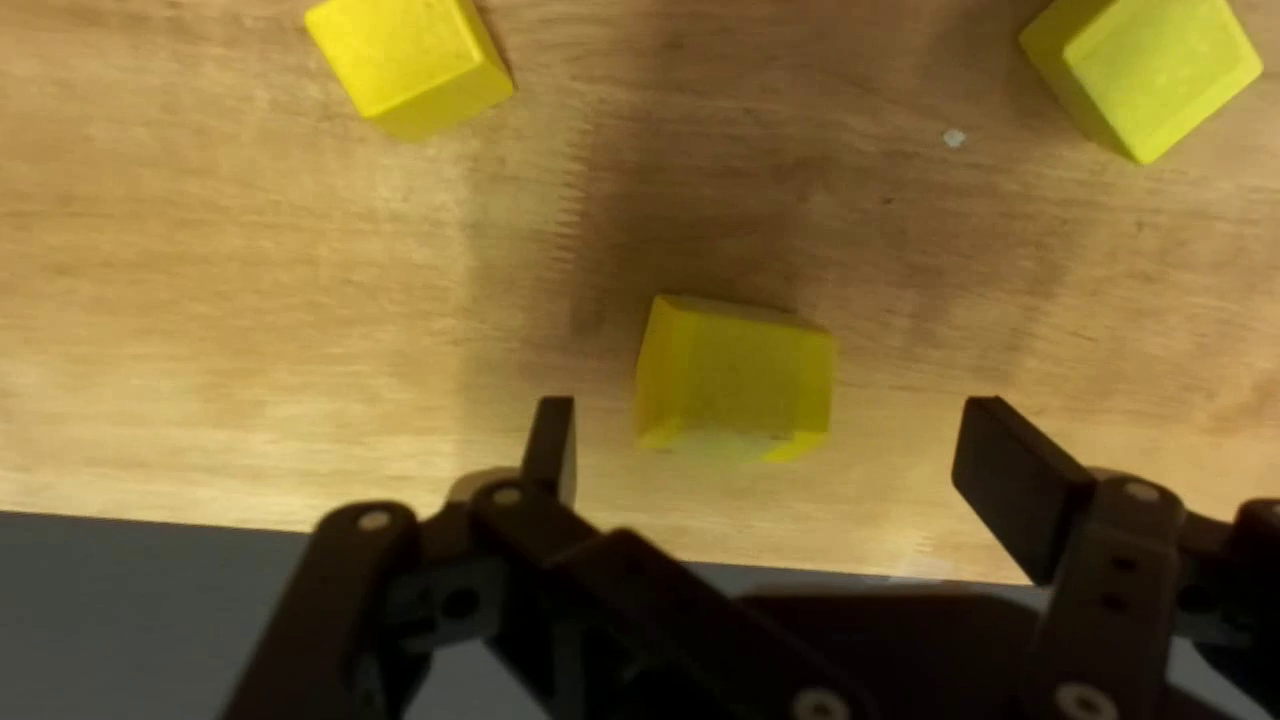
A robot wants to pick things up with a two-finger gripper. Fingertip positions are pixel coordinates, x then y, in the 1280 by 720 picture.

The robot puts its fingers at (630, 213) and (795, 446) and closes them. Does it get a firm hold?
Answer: Yes

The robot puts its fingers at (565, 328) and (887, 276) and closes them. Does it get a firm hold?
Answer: Yes

